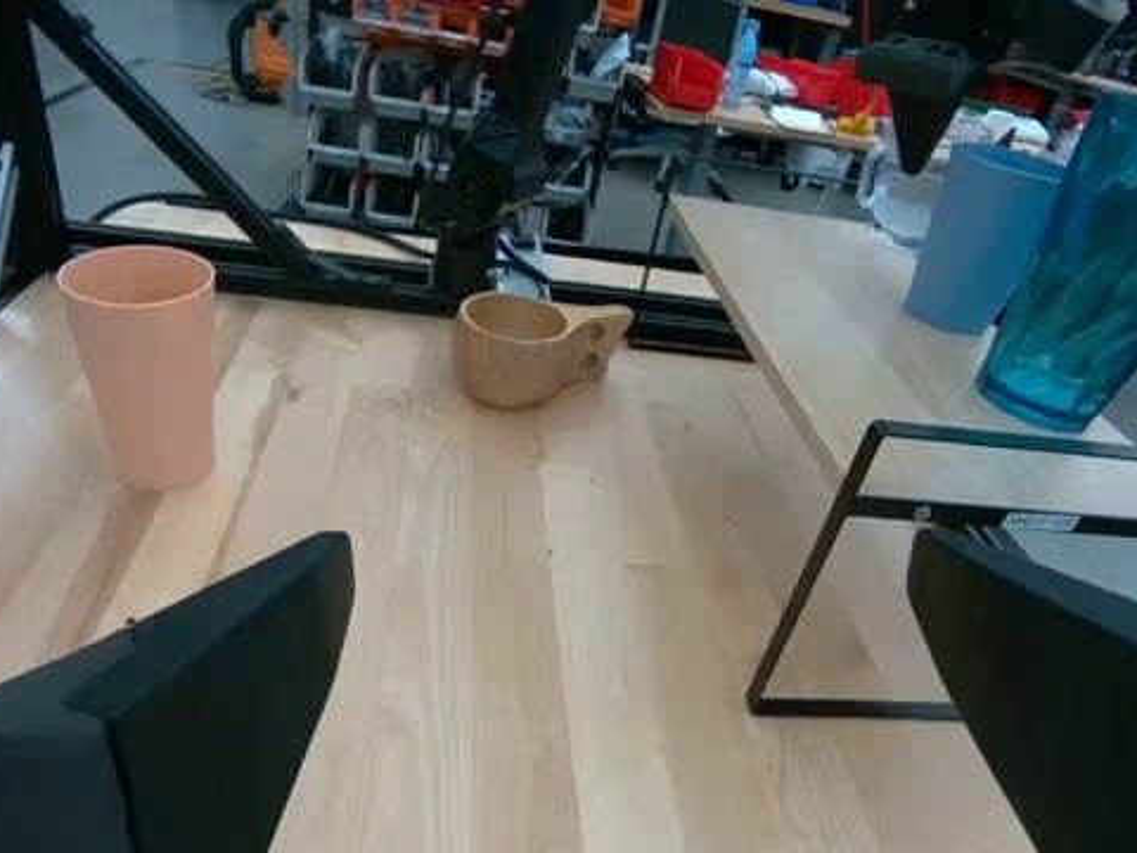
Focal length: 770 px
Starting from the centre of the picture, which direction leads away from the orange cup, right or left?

right

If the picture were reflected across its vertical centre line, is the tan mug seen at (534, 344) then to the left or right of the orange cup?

left

